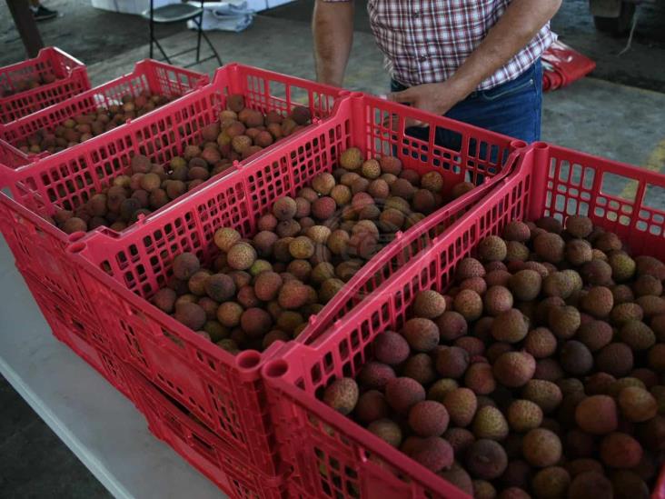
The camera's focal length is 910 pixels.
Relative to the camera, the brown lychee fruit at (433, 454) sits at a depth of thirty-two inches.
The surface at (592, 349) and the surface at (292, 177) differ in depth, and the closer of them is the surface at (592, 349).
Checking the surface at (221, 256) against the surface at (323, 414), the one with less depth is the surface at (323, 414).
